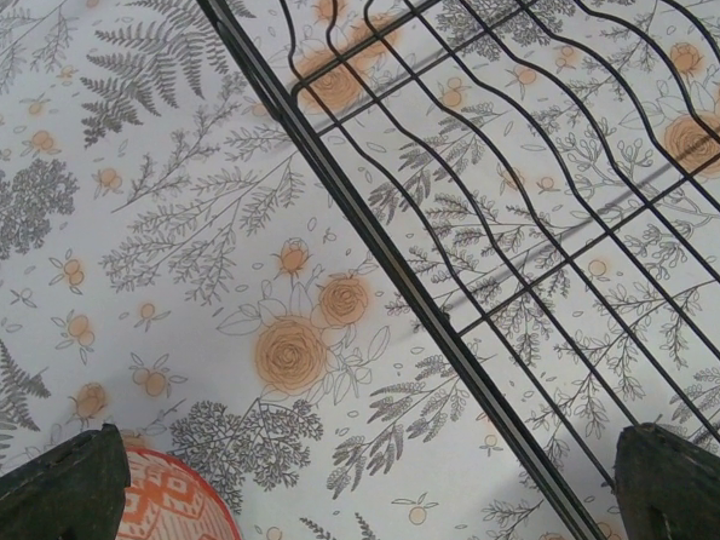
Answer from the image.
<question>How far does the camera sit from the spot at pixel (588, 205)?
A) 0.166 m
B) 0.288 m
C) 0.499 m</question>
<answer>B</answer>
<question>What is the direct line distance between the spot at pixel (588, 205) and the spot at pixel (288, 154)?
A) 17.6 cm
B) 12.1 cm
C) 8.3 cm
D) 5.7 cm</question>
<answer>A</answer>
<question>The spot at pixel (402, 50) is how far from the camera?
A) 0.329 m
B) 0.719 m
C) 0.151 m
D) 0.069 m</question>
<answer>A</answer>
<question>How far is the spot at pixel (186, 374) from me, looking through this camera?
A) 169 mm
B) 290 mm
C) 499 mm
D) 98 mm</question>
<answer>B</answer>
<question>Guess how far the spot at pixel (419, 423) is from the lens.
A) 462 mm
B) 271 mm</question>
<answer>B</answer>
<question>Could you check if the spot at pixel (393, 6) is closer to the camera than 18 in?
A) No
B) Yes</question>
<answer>B</answer>
